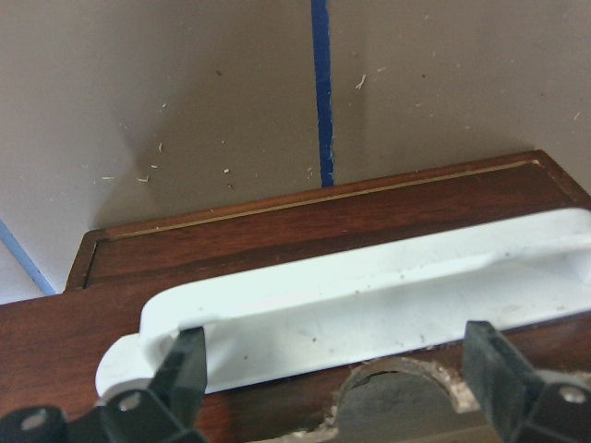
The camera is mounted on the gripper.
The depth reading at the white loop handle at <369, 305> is 6.8 inches.
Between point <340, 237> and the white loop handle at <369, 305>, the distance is 4.5 inches.
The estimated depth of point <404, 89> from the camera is 11.0 inches.
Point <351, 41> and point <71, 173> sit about 7.8 inches from each other.
